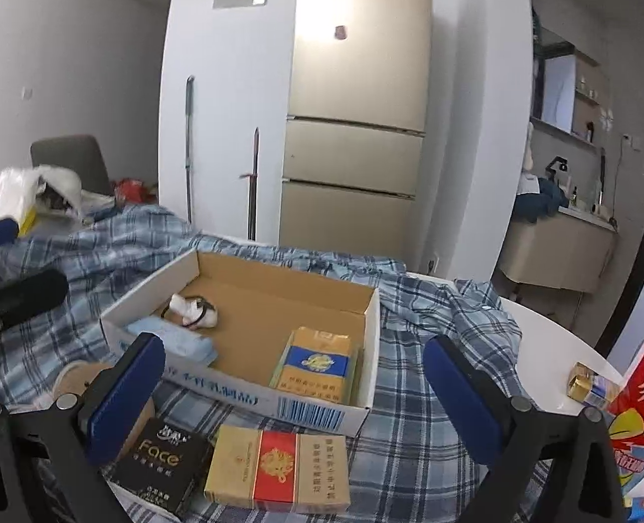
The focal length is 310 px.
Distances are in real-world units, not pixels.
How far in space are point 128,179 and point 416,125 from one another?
3001mm

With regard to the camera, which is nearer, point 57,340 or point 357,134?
point 57,340

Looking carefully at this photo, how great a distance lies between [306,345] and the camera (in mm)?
267

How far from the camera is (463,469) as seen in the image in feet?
0.596

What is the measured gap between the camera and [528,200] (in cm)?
112.8

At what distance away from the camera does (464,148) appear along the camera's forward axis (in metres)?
1.234

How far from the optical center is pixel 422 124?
1.015m

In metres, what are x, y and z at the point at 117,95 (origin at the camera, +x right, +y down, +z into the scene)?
(-2.055, -1.701, 2.294)

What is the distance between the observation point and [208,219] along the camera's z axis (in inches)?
70.73

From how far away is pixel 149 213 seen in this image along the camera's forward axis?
485 millimetres

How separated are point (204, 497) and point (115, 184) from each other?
10.716ft

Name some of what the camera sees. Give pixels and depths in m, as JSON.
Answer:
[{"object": "light blue wipes pack", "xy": [171, 337], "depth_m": 0.235}, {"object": "white plush charm", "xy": [191, 305], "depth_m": 0.299}, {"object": "open cardboard box", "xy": [237, 385], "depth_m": 0.206}, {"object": "blue plaid shirt", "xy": [437, 313], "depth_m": 0.348}, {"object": "black Face pack", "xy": [161, 464], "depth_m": 0.141}]

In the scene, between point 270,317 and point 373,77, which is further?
point 373,77

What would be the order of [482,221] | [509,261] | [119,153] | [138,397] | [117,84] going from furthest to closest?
[119,153], [117,84], [509,261], [482,221], [138,397]

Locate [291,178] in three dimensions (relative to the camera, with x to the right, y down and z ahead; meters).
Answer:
(-0.117, -0.320, 1.160)

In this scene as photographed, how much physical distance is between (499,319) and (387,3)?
3.705 ft

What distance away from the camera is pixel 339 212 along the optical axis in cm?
119.0

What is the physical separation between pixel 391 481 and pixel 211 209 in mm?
1808
